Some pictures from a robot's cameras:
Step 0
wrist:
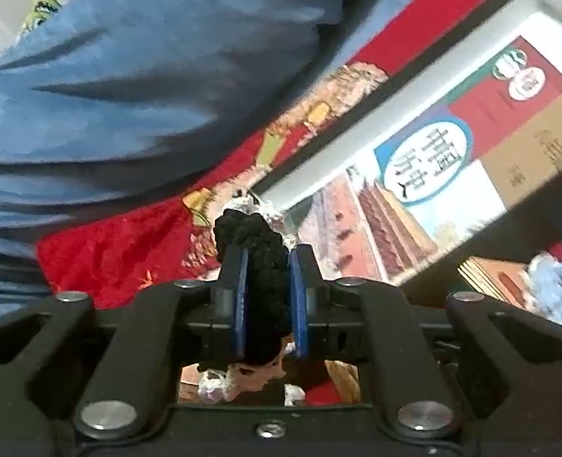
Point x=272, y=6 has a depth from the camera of 61 cm.
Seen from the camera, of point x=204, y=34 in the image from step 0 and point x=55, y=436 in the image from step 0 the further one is point x=204, y=34 in the image from step 0.
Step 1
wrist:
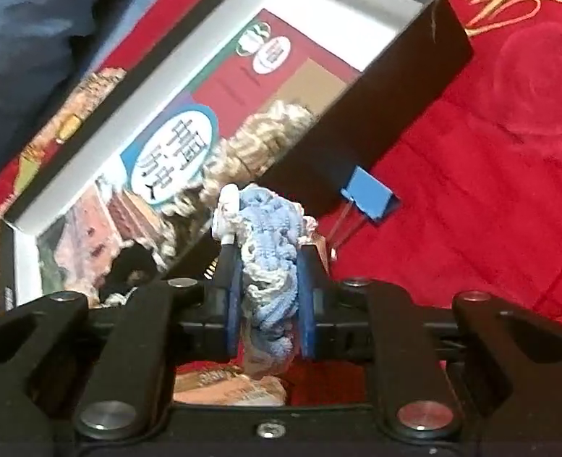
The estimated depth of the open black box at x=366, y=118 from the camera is 23 cm.
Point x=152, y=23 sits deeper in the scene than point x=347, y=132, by 29 cm.
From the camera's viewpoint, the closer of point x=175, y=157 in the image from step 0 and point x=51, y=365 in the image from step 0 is point x=51, y=365 in the image from step 0.
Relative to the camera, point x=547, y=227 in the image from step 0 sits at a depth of 26 cm.
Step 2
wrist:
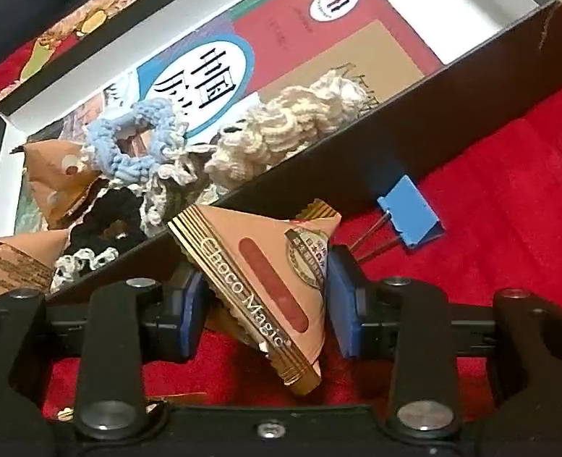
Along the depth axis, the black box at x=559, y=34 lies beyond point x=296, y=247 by 3 cm.
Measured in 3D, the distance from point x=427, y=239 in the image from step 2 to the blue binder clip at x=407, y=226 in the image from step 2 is 1 cm.
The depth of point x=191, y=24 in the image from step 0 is 60 cm.
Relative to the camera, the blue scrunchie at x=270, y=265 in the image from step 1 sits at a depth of 13 cm.
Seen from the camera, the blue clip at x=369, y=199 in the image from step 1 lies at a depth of 24 cm.
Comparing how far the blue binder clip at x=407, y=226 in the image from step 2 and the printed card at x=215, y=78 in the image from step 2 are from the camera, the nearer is the blue binder clip.
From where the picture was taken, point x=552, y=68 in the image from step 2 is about 18 cm away.
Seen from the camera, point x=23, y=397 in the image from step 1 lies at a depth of 6 cm.
